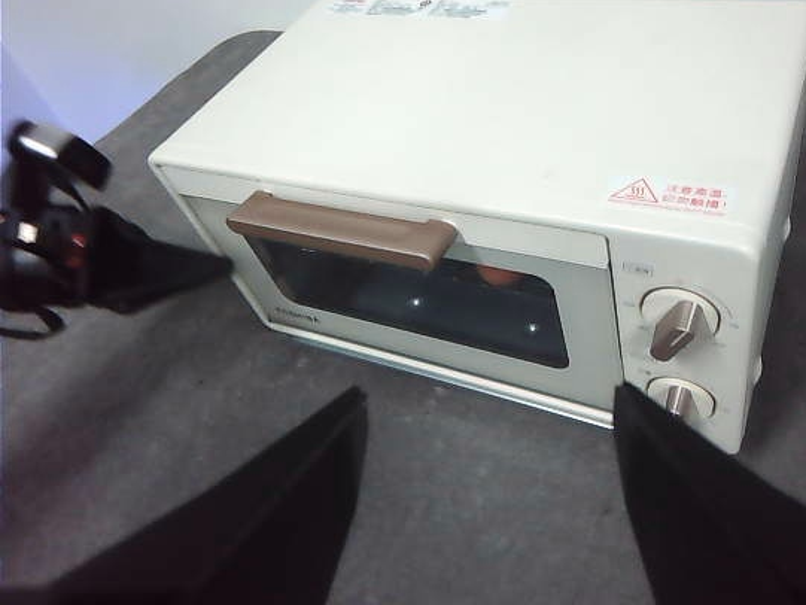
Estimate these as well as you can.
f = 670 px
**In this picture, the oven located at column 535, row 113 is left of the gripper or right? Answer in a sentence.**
Relative to my fingers, the oven located at column 535, row 113 is on my right.

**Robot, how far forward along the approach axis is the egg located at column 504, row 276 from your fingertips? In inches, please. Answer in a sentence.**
The approach depth from the fingertips to the egg located at column 504, row 276 is about 9.3 in.

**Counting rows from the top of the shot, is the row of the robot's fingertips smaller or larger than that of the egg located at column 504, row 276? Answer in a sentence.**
The row number is larger for the robot's fingertips.

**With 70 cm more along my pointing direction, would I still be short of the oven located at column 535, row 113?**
No.

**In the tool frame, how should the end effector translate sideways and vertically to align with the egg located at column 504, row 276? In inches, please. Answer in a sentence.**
To line the gripper up with the egg located at column 504, row 276 in its own frame, it should move 0.3 in to the right and 3.1 in down.

